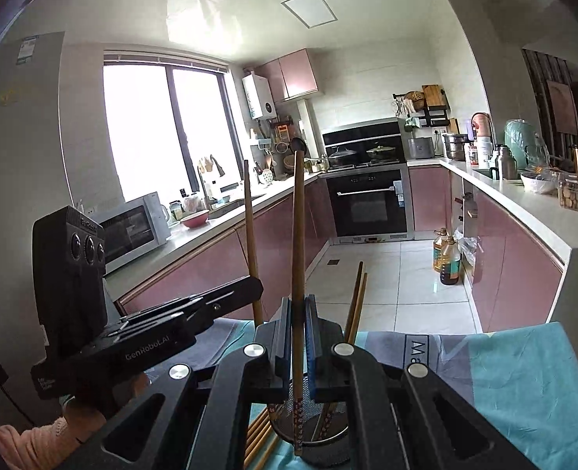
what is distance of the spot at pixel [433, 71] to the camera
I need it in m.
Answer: 1.79 metres
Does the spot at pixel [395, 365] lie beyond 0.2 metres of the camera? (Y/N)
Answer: Y
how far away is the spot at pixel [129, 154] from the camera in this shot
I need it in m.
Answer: 1.25 metres
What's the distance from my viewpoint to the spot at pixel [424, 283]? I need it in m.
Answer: 1.49 metres
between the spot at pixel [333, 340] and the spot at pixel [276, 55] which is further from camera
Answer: The spot at pixel [276, 55]
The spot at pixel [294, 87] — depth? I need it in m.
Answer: 2.30 metres
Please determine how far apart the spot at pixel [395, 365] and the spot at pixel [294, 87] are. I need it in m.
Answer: 2.72 metres
